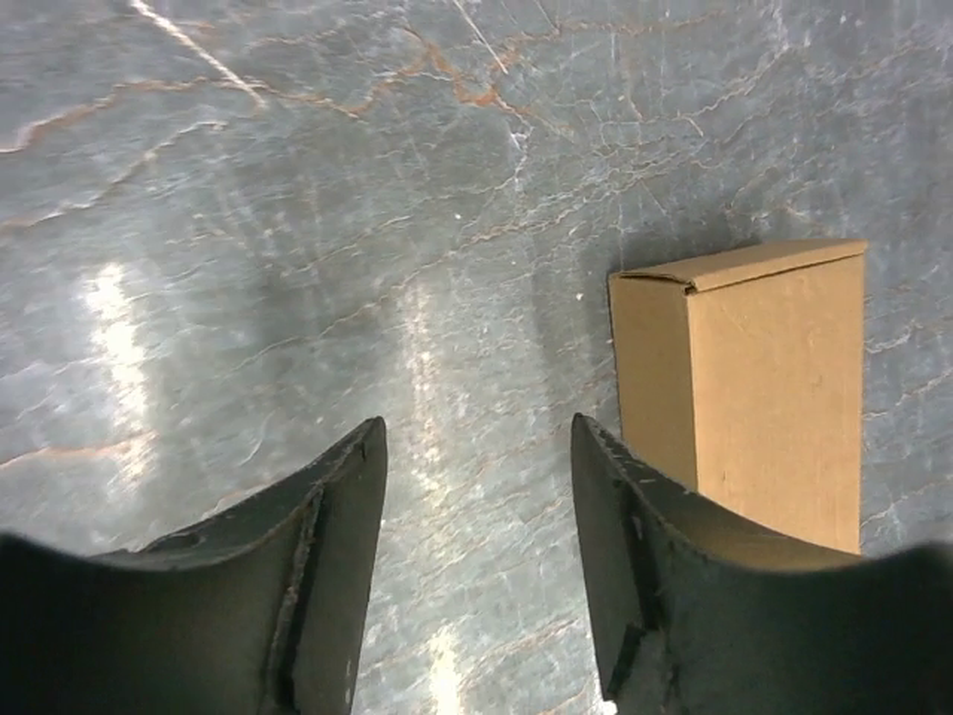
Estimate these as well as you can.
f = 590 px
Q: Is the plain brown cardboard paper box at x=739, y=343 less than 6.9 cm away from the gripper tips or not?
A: No.
